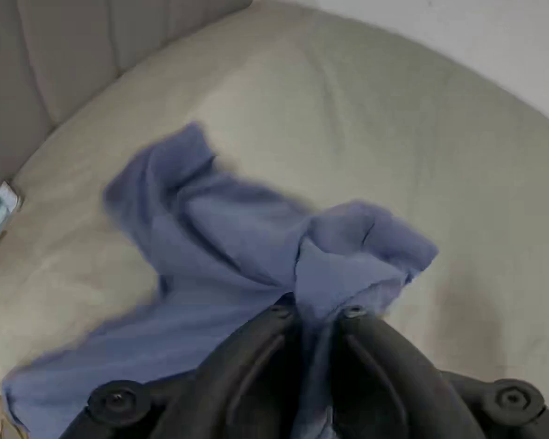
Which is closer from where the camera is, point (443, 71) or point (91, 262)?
point (91, 262)

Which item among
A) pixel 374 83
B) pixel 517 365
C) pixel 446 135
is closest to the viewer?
pixel 517 365

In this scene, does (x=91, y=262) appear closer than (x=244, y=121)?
Yes

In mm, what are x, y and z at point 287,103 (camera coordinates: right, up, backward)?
(17, 178, -383)

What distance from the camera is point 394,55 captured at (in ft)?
1.824

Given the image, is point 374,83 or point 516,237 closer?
point 516,237

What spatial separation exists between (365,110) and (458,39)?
669mm

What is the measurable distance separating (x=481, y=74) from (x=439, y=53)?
18.4 cm

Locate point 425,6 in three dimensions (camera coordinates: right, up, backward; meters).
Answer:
(0.473, 0.694, -0.572)

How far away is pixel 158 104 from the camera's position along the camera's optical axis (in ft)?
1.186

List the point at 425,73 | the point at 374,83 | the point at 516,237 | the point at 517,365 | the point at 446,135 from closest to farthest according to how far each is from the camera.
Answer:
the point at 517,365 → the point at 516,237 → the point at 446,135 → the point at 374,83 → the point at 425,73

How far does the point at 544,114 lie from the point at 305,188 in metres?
1.117

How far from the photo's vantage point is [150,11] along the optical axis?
386mm

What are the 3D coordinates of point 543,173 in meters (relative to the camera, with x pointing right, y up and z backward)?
(0.624, 0.086, -0.393)

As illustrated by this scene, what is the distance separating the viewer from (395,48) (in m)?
0.585

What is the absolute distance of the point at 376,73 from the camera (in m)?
0.478

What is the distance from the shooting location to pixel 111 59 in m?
0.375

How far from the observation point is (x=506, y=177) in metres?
0.361

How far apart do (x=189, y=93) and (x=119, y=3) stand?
0.763 ft

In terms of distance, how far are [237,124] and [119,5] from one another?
0.330 m

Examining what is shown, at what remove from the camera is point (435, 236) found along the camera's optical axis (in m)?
0.286

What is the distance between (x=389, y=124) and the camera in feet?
1.265

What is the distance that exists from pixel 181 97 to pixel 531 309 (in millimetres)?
609
